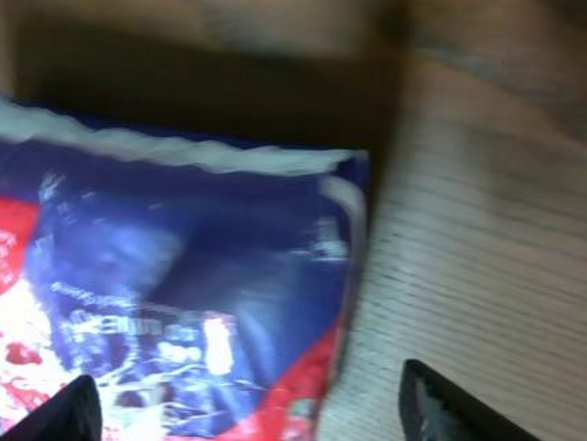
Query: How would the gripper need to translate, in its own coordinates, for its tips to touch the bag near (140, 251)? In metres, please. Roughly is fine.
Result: 0.02 metres to the left, then 0.03 metres up, then 0.01 metres forward.
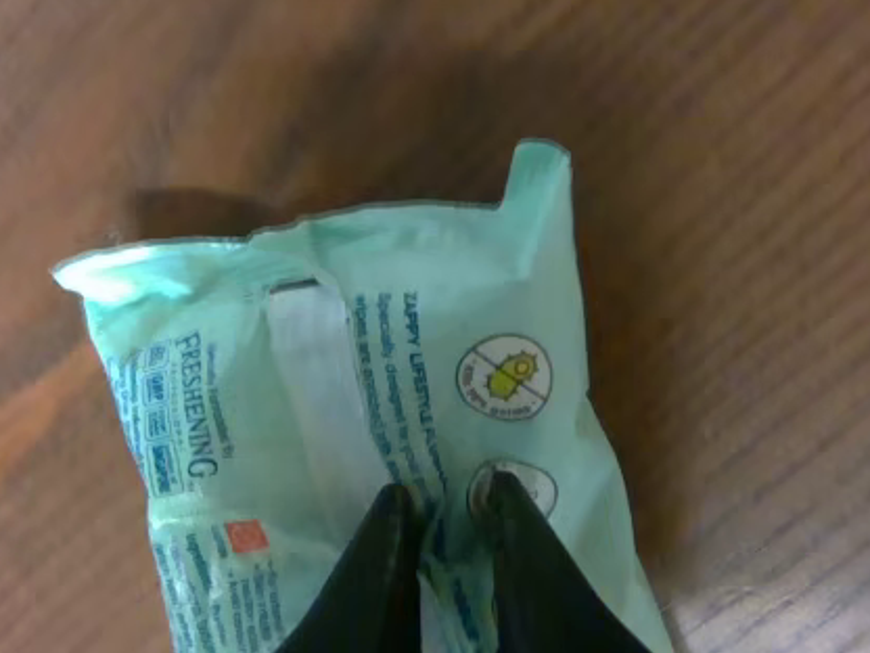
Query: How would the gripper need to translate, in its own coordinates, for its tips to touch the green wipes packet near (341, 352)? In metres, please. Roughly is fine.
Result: 0.01 metres to the left, then 0.02 metres up, then 0.01 metres forward.
